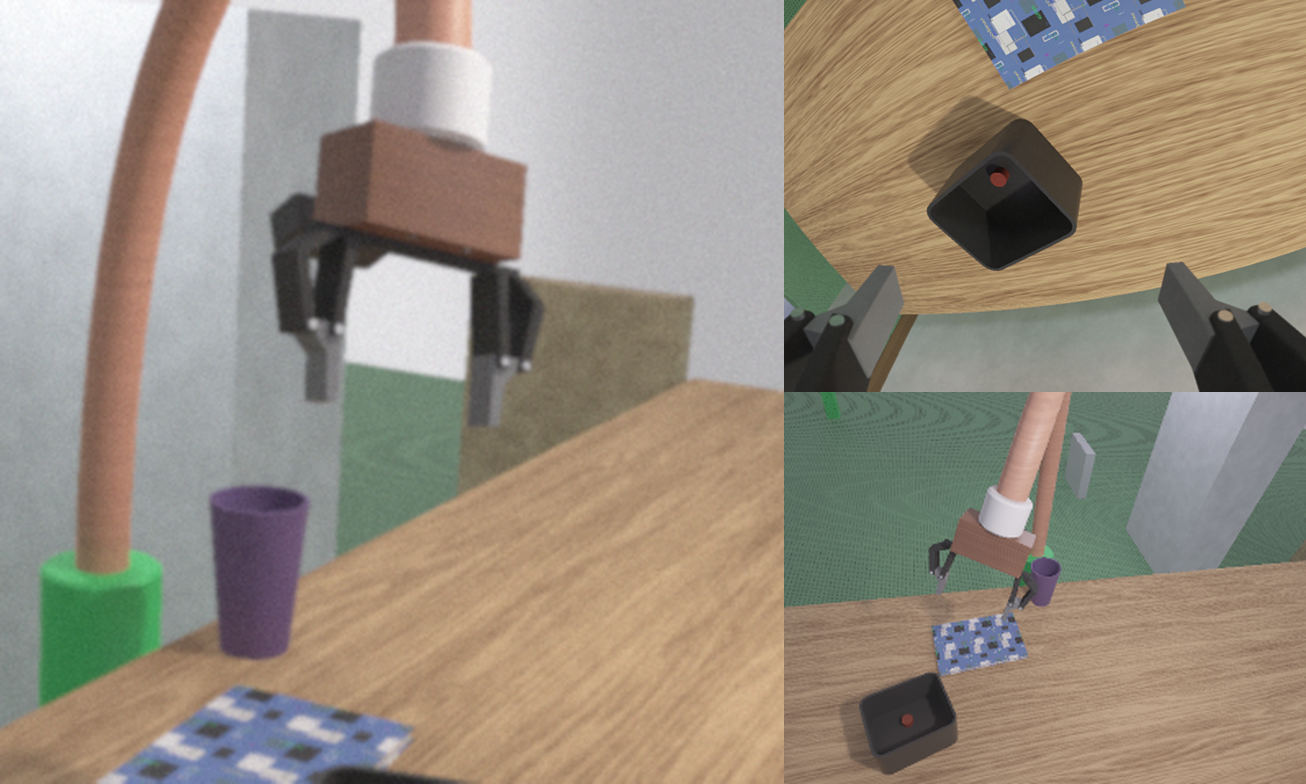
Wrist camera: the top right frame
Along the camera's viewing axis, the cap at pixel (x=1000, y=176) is 34.7 centimeters out.
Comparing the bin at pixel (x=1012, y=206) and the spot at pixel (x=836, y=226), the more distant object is the spot at pixel (x=836, y=226).
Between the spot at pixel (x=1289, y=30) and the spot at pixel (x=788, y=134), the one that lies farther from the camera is the spot at pixel (x=788, y=134).
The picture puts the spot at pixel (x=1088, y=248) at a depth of 40.8 centimeters.
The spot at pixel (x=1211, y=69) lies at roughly 25.4 centimeters from the camera.
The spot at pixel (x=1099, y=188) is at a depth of 35.3 centimeters.
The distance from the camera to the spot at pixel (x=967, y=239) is 34.9 centimeters.
